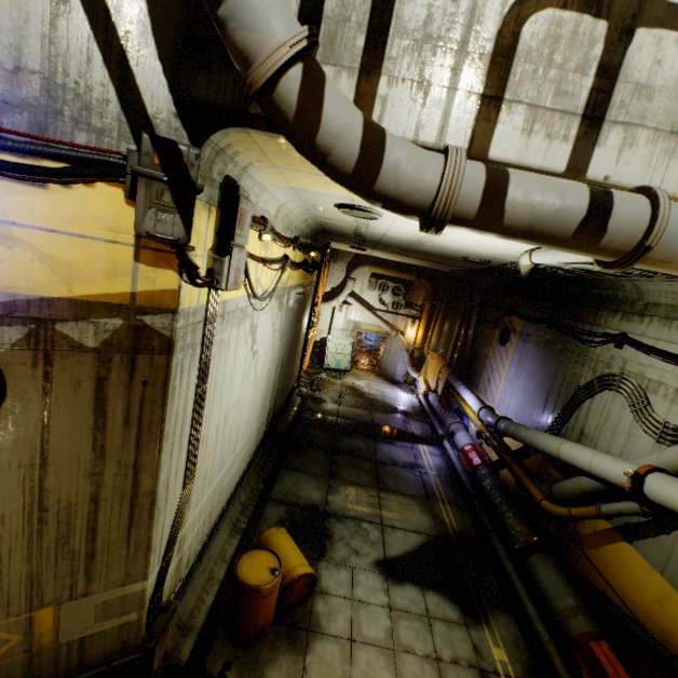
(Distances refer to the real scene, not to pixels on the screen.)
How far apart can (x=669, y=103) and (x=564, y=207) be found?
59.4 inches

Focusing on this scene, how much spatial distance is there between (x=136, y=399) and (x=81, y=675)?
3408 mm

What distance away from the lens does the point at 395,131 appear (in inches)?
117

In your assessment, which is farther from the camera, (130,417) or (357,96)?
(130,417)

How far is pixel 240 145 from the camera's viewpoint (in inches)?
139

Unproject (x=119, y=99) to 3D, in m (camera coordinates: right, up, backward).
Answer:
(-1.80, 1.95, -2.80)

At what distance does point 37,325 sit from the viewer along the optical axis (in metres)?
2.93

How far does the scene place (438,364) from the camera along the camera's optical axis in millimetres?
18273

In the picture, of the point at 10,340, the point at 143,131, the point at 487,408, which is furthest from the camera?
the point at 487,408

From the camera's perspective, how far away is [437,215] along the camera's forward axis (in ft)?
8.31

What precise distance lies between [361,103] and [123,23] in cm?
195

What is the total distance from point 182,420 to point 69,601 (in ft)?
7.11

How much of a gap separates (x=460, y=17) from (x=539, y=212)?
1762 millimetres

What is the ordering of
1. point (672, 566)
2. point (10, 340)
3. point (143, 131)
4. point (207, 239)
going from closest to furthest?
1. point (143, 131)
2. point (10, 340)
3. point (207, 239)
4. point (672, 566)

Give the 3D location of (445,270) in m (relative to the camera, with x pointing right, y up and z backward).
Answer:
(6.01, 3.88, -19.58)

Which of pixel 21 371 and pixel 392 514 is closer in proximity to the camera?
pixel 21 371

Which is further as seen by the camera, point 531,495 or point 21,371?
point 531,495

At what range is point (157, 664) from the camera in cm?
451

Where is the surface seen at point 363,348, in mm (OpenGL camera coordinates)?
(1972, -754, -28188)

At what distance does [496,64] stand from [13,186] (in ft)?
12.9

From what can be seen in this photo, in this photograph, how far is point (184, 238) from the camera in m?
2.99

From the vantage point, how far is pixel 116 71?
9.01ft

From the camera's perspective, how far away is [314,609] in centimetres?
635
